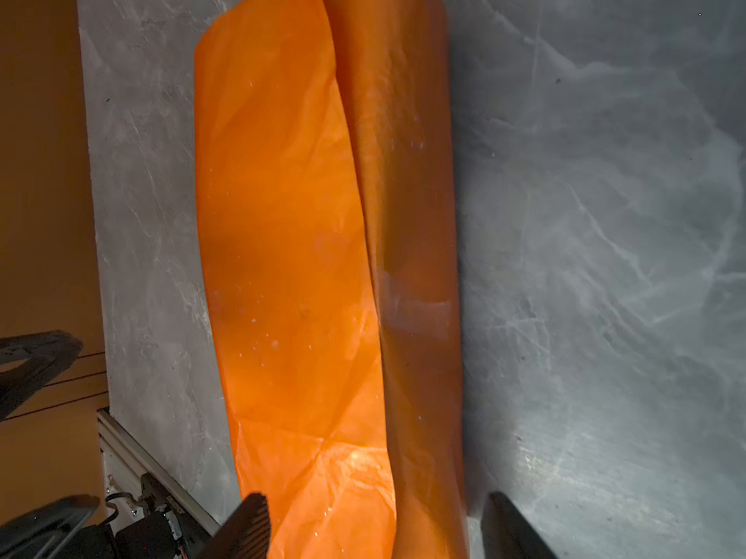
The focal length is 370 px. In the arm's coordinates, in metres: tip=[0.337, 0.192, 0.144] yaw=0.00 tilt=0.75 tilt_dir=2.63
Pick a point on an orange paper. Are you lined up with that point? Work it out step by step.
Orange paper: pixel (324, 115)
Where the gripper would land if lowered straight down: (525, 375)
Gap right in the picture ~ -0.058 m
Gap up in the picture ~ 0.112 m
Picture right, in the arm's axes = (cos(yaw), sin(yaw)) = (cos(0.00), sin(0.00)) = (1.000, 0.000)
Picture up, in the arm's axes = (-sin(yaw), cos(yaw)) = (0.000, 1.000)
Move = gap right * picture right + gap up * picture up = -0.058 * (1.000, 0.000) + 0.112 * (0.000, 1.000) = (-0.058, 0.112) m
New position = tip + move = (0.337, 0.192) + (-0.058, 0.112) = (0.279, 0.304) m
Length of the move = sqrt((-0.058)**2 + 0.112**2) = 0.126 m
Lined up (within 0.02 m)? 0.126 >= 0.02, so no
